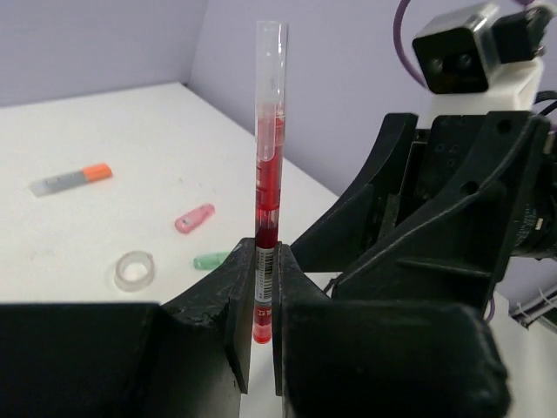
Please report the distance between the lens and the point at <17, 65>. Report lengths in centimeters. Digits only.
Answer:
56
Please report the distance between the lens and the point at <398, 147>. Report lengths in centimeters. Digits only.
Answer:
21
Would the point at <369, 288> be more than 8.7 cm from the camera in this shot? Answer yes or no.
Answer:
Yes
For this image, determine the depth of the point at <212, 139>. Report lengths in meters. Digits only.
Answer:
0.77
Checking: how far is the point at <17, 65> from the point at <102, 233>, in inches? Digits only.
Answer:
13
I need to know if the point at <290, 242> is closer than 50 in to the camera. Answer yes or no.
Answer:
Yes
